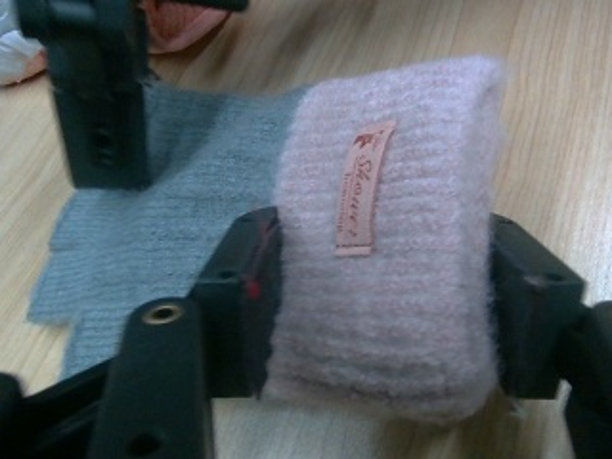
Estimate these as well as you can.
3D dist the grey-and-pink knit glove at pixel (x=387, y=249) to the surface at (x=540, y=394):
38 mm
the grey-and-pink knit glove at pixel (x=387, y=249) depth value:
83 mm
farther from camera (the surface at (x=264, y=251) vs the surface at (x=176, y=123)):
the surface at (x=176, y=123)
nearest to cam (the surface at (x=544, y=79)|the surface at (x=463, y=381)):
the surface at (x=463, y=381)
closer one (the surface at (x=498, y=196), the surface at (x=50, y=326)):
the surface at (x=498, y=196)
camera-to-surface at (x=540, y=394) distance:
73 mm
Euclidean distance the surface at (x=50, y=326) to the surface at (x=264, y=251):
118 mm
